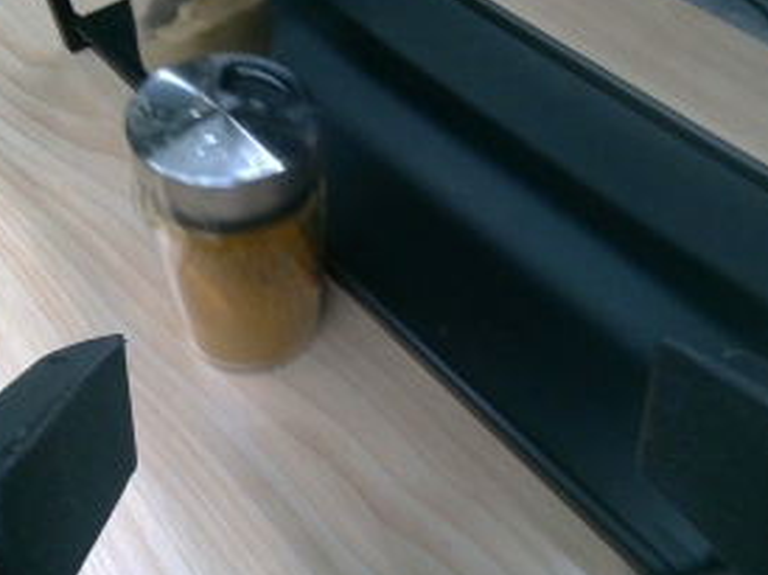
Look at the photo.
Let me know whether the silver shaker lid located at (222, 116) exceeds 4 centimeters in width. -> yep
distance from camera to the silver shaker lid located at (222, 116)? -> The z-distance from the camera to the silver shaker lid located at (222, 116) is 17.3 centimeters.
